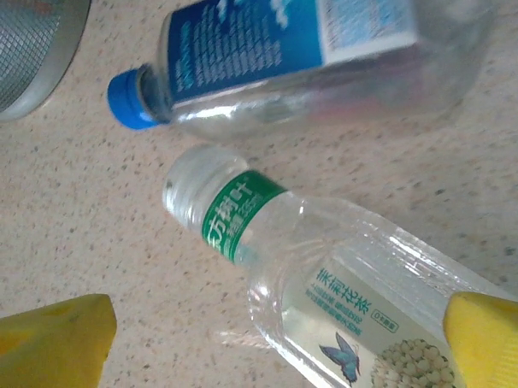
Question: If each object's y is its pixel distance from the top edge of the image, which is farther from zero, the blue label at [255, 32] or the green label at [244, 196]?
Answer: the green label

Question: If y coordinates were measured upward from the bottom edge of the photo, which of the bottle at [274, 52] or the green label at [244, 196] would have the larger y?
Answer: the bottle

